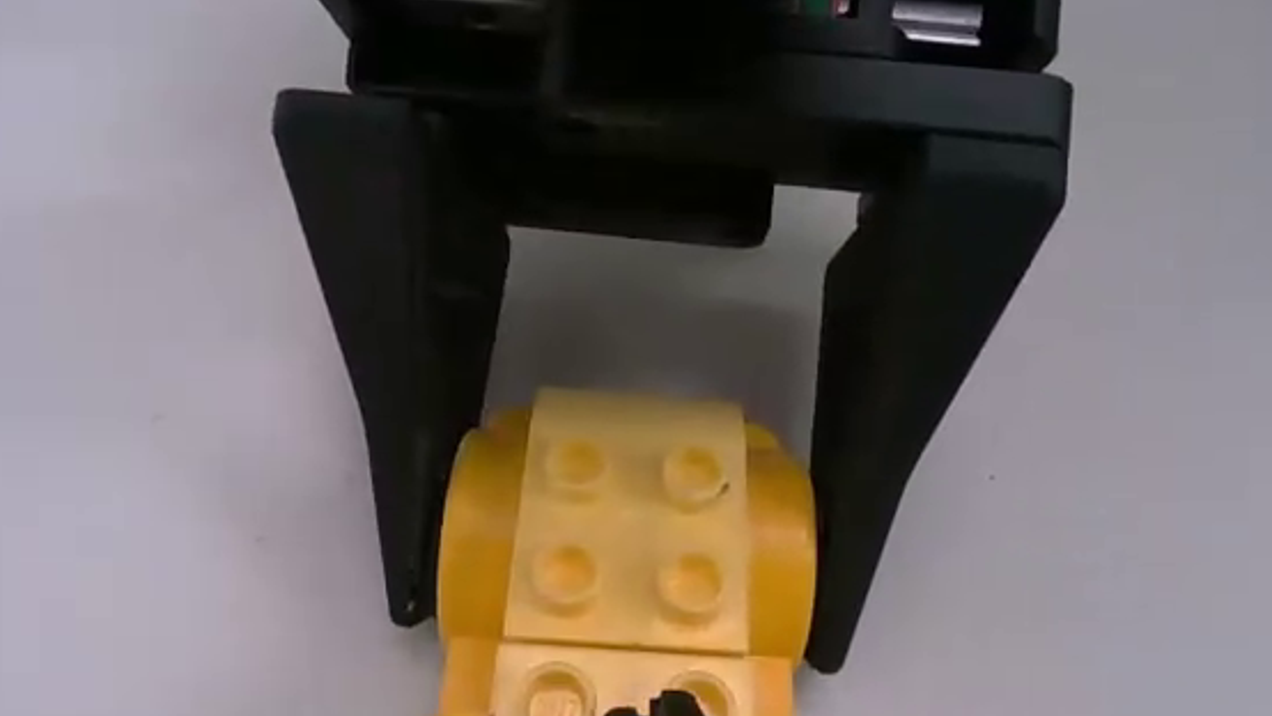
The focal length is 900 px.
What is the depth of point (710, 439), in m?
0.130
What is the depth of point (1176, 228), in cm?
21.9
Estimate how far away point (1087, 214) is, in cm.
21.9
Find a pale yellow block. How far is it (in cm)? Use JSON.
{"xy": [630, 558], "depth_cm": 11.9}
